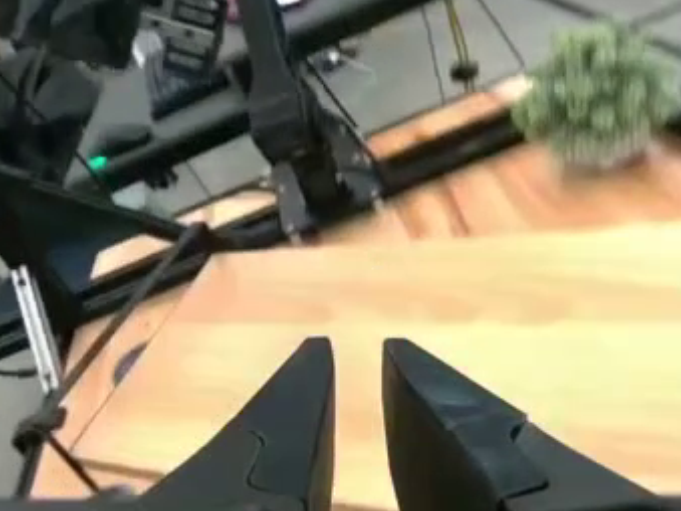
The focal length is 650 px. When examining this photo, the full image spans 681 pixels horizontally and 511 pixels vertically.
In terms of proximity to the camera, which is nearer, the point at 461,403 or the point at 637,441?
the point at 461,403

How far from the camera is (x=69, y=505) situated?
3.5cm

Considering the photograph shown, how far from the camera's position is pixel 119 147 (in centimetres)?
105.8

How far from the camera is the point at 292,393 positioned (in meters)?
0.082

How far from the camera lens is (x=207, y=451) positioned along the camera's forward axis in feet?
0.219

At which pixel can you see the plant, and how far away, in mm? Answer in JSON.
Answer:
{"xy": [593, 83], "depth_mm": 603}

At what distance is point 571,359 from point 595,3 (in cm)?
316.3

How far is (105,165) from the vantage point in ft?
3.362

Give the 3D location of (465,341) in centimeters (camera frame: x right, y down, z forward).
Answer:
(6.6, 4.6, 36.0)

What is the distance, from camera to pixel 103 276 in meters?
0.833

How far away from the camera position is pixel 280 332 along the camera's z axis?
0.420m

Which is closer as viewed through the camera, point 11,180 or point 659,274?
point 659,274

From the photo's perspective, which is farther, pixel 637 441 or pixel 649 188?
pixel 649 188

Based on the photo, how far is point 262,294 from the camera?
0.459 meters

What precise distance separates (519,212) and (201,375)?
40.4 centimetres

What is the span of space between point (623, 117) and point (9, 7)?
0.510m

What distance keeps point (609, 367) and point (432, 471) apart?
0.866ft

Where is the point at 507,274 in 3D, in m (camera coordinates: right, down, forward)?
(0.097, 0.011, 0.392)
